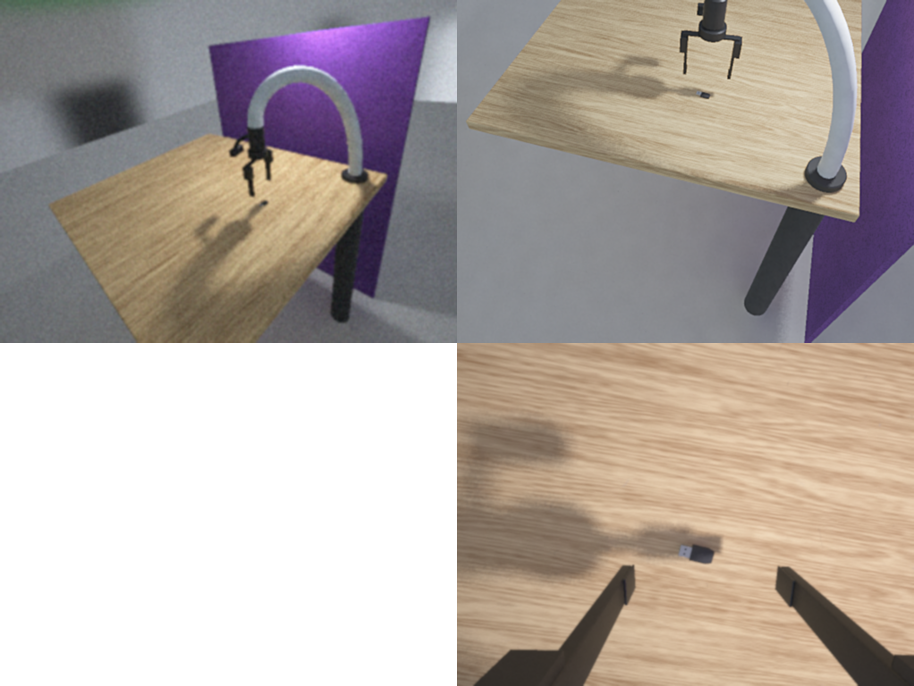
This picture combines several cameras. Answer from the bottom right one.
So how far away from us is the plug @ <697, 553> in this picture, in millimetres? Approximately 182 millimetres
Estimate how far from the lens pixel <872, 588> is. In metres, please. Approximately 0.197 metres
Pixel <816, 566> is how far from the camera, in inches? Approximately 7.6 inches
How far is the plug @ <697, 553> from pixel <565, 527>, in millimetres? Approximately 140 millimetres
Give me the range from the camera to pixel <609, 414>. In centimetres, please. Approximately 16.6 centimetres
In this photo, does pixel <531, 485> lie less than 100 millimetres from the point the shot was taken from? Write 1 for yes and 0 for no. 0
